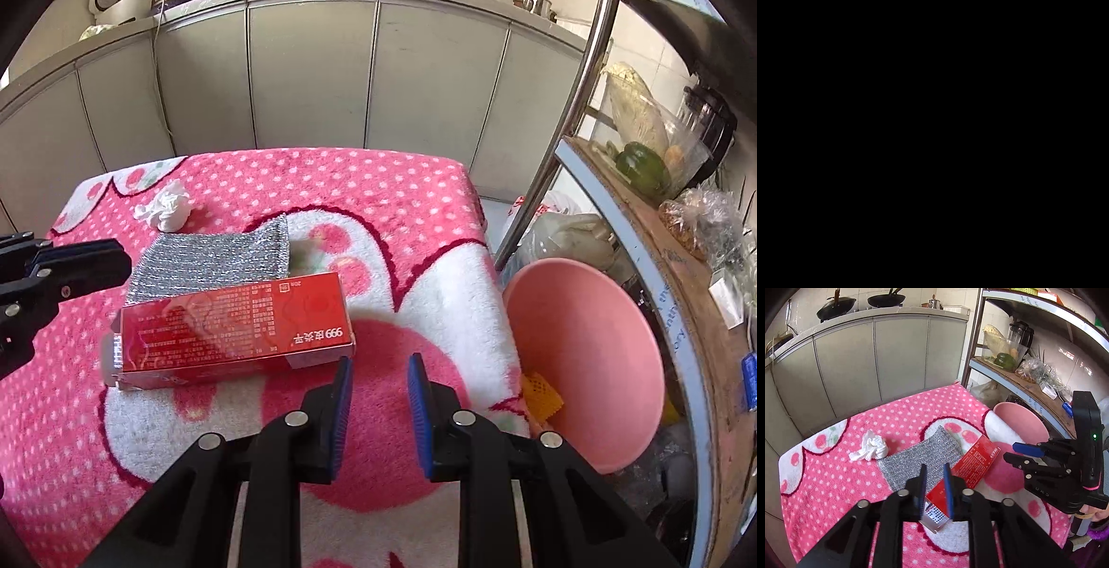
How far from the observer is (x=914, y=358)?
2.873 feet

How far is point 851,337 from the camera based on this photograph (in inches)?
20.15

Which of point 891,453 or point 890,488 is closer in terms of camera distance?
point 890,488

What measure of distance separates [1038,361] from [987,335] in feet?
0.893

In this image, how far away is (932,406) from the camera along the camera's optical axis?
0.945ft

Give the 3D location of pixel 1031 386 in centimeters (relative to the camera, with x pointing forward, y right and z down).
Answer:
(41.5, 39.1, -19.5)

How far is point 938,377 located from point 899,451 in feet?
3.567

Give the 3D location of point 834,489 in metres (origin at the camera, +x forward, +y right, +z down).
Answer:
(0.147, -0.155, 0.085)

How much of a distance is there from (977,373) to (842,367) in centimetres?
104.7

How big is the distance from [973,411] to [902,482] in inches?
8.53

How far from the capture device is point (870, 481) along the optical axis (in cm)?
16.9

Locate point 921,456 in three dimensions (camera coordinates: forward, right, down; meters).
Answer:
(0.202, -0.022, 0.034)

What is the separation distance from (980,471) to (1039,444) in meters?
0.106

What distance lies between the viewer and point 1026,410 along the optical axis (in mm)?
403

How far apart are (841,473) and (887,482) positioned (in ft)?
0.270

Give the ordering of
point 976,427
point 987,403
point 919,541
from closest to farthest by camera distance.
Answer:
point 919,541 → point 976,427 → point 987,403

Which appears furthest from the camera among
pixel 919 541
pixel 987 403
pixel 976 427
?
pixel 987 403

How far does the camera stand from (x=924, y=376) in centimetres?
104.8

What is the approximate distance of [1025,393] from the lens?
0.406 metres

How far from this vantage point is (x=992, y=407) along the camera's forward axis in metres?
0.705

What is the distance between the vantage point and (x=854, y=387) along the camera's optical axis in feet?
2.504

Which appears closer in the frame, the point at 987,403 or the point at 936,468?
the point at 936,468

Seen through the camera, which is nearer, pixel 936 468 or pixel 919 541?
pixel 919 541
